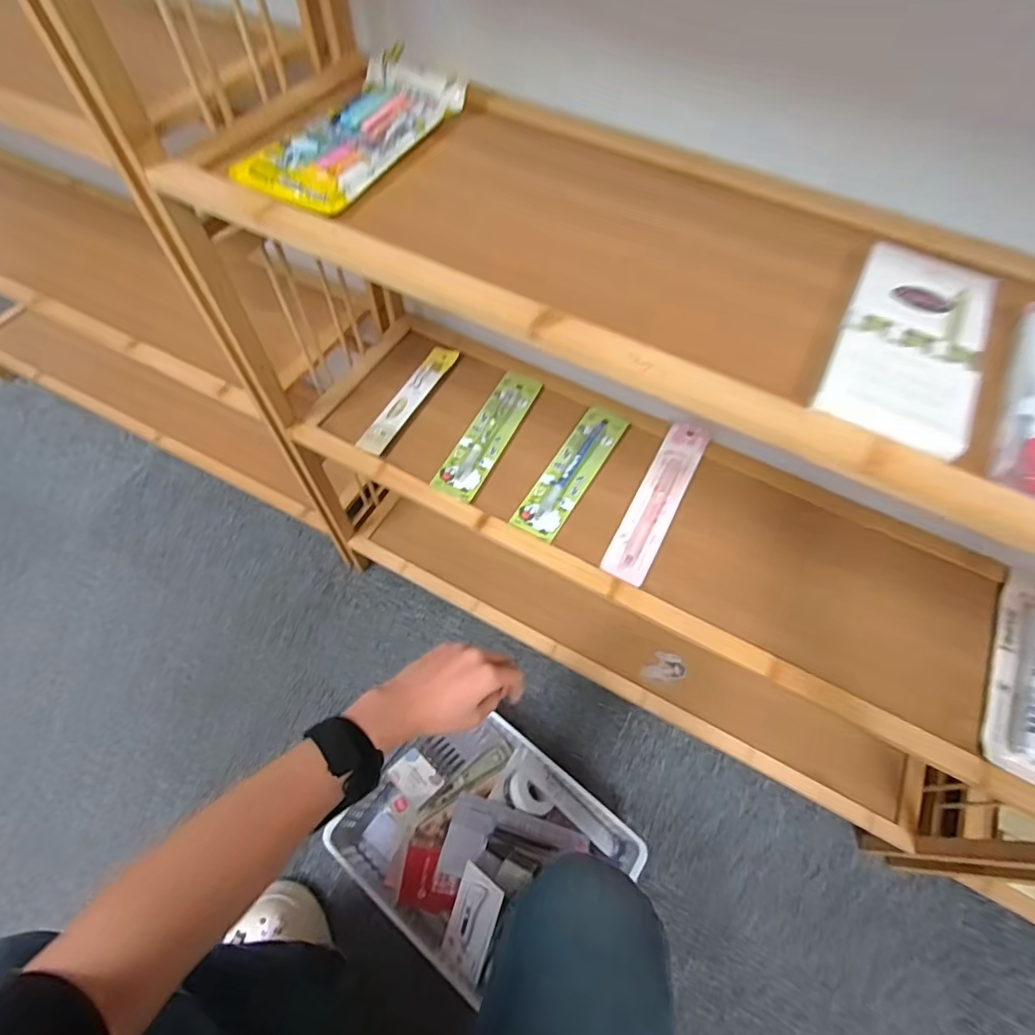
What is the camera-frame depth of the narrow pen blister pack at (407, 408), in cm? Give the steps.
Edges: (449, 348), (365, 452)
Actual span parallel to the image plane ≈ 15.3 cm
Span in pixels = sqrt((449 - 365)^2 + (452 - 348)^2) = 134 px
Focal length ≈ 530 px
Depth = focal length * actual span / span in pixels = 530 * 15.3 / 134 = 60.5 cm
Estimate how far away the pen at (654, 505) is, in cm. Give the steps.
Edges: (695, 425), (618, 579)
Actual span parallel to the image plane ≈ 18.2 cm
Span in pixels = sqrt((695 - 618)^2 + (579 - 425)^2) = 172 px
Depth = focal length * actual span / span in pixels = 530 * 18.2 / 172 = 56.1 cm
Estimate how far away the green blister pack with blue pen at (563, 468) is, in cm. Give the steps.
Edges: (610, 412), (529, 533)
Actual span parallel to the image plane ≈ 15.7 cm
Span in pixels = sqrt((610 - 529)^2 + (533 - 412)^2) = 146 px
Depth = focal length * actual span / span in pixels = 530 * 15.7 / 146 = 57.0 cm
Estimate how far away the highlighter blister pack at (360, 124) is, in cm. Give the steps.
Edges: (271, 198), (439, 73)
Actual span parallel to the image plane ≈ 14.9 cm
Span in pixels = sqrt((439 - 271)^2 + (198 - 73)^2) = 209 px
Depth = focal length * actual span / span in pixels = 530 * 14.9 / 209 = 37.8 cm
